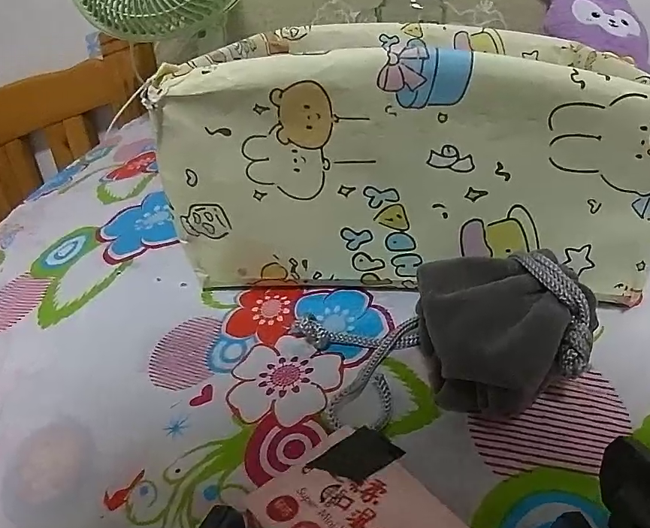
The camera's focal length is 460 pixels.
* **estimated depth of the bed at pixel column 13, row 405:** 16.4 cm.
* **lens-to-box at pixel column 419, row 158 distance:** 15.1 cm.
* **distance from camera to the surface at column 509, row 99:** 13.2 cm.
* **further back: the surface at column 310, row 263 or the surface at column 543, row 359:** The surface at column 310, row 263.
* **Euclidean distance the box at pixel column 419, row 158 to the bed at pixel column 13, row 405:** 19.0 cm.
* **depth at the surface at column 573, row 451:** 11.6 cm.
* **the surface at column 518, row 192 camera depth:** 15.0 cm.
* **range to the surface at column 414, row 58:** 13.2 cm.
